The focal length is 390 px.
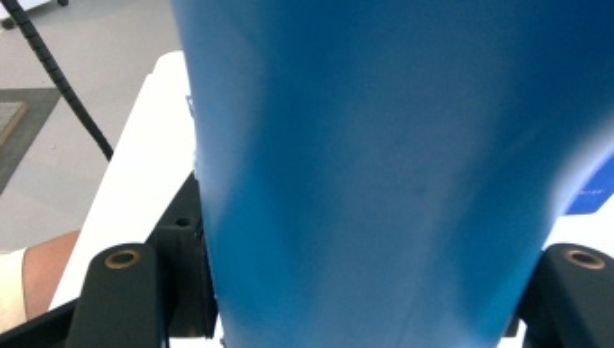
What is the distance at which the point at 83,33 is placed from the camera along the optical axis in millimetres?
1329

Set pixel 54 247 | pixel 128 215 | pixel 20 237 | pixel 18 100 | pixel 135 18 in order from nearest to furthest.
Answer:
pixel 128 215
pixel 54 247
pixel 20 237
pixel 18 100
pixel 135 18

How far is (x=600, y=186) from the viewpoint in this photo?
0.282 meters

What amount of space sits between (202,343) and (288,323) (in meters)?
0.186

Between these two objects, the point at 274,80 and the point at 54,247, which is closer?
the point at 274,80

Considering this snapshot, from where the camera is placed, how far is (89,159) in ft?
3.148

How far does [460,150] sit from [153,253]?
5.7cm

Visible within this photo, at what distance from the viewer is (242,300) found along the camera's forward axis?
69mm

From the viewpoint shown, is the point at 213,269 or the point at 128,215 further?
the point at 128,215

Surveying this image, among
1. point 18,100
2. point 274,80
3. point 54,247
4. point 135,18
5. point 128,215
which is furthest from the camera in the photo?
point 135,18

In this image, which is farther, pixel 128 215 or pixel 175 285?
pixel 128 215

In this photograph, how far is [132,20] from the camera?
4.614 feet

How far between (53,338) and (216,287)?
28 millimetres

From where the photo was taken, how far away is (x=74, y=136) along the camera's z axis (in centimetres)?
101.4

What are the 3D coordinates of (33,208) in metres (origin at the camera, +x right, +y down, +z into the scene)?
(-0.615, 0.077, 0.848)

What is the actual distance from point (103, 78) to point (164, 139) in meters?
0.958

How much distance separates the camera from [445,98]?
4.2 centimetres

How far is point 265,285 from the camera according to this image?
64 mm

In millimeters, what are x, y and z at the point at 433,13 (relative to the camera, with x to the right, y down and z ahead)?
(12, -15, 36)

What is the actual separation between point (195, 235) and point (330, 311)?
31mm

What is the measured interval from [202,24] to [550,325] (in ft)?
0.236

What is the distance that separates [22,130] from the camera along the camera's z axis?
1.016m

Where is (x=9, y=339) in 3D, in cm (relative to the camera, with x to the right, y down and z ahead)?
(-4.8, 2.7, 6.1)
